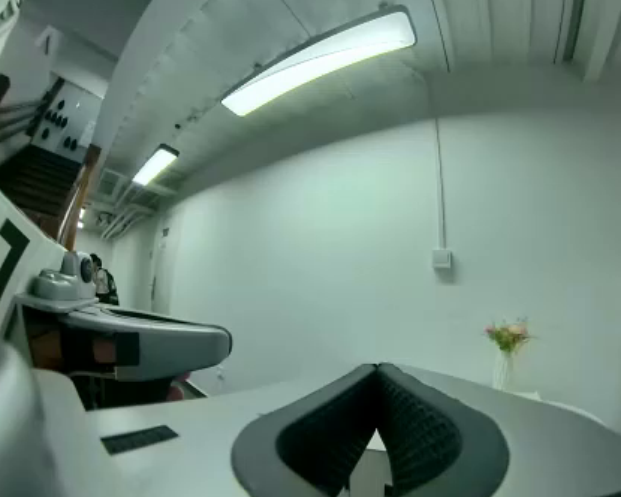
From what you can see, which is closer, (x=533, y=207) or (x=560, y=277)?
(x=560, y=277)

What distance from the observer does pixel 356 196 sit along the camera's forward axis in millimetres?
1318

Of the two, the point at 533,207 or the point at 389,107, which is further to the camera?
the point at 389,107

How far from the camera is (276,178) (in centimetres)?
186.9

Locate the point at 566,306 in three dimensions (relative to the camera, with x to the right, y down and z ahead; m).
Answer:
(1.018, 0.237, 0.528)

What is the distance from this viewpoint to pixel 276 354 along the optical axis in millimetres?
1510

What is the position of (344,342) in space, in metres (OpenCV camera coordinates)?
(0.173, 0.517, 1.186)

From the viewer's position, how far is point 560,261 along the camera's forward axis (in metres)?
0.576

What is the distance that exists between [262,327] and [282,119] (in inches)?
69.39

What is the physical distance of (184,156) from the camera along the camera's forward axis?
2898mm

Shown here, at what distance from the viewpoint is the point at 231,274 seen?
202.0 cm

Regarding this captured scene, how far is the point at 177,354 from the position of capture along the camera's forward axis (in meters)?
0.125

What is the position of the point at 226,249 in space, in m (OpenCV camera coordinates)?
(-0.778, 0.004, 2.148)

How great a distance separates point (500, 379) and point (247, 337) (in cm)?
167.1

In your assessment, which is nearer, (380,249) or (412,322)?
(412,322)

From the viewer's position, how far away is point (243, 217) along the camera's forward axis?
2067mm

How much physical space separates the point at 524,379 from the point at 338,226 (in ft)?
4.102

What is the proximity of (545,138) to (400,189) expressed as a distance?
2.714ft

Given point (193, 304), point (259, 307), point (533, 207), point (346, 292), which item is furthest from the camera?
point (193, 304)

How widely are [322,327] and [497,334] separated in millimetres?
935

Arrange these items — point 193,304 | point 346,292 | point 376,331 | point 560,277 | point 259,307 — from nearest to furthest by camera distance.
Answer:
point 560,277, point 376,331, point 346,292, point 259,307, point 193,304

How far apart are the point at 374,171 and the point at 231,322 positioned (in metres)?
1.633

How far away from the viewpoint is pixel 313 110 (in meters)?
1.794
